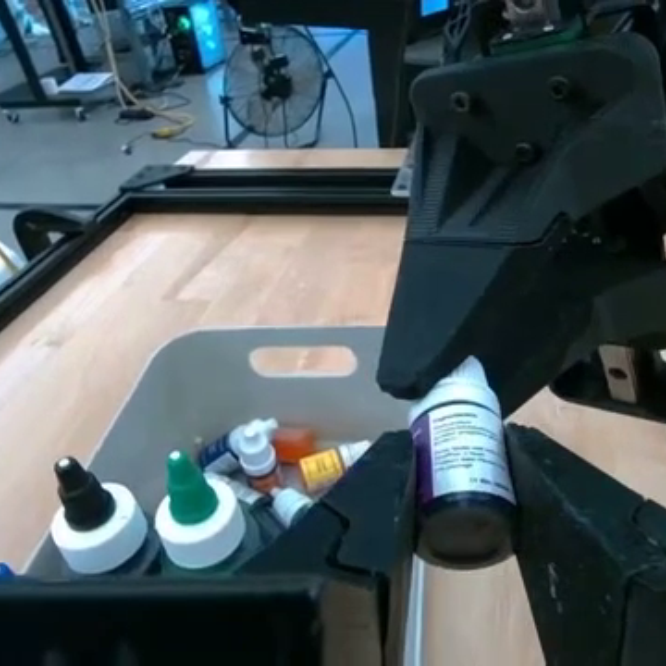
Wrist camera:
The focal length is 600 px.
(1) Does the TCP fall short of the white plastic tray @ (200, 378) after 400 millimetres along its heading?
Solution: no
(2) What depth does the camera see the small purple white-capped bottle at?
Solution: 97 millimetres, roughly.
(3) What's the lateral misalignment of the white plastic tray relative to the jaws?
Solution: Around 117 millimetres to the left.
